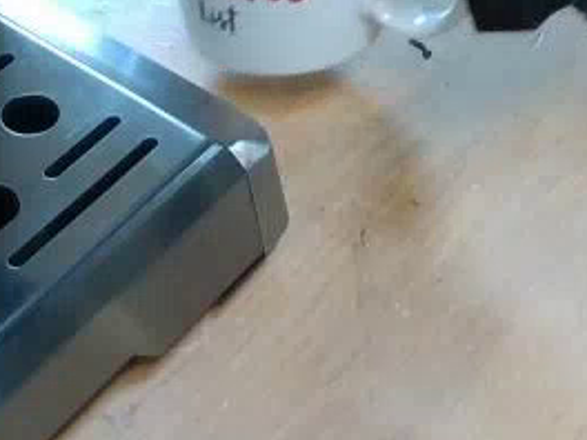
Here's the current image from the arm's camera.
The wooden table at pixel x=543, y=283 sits 0.48 meters from the camera.
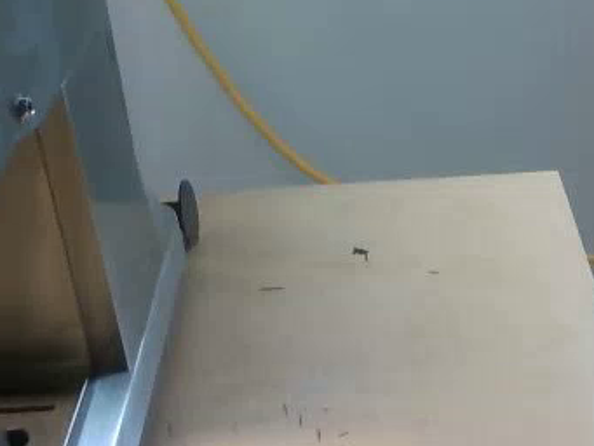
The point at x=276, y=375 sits 0.66 meters from the camera.
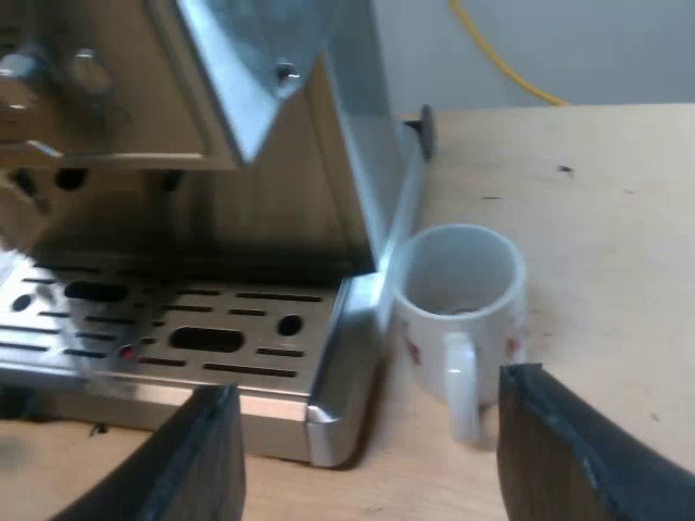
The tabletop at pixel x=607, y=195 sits 0.56 meters from the camera.
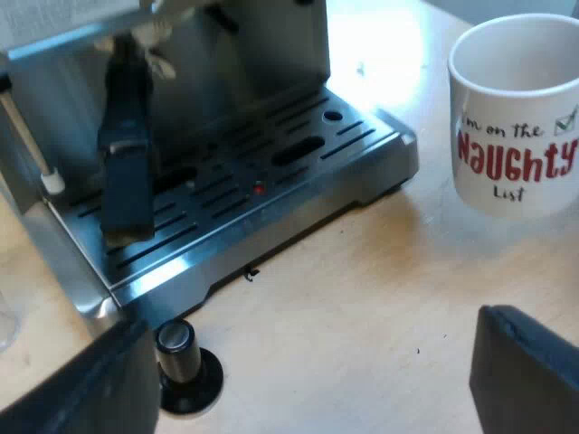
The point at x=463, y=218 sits 0.50 meters from the camera.
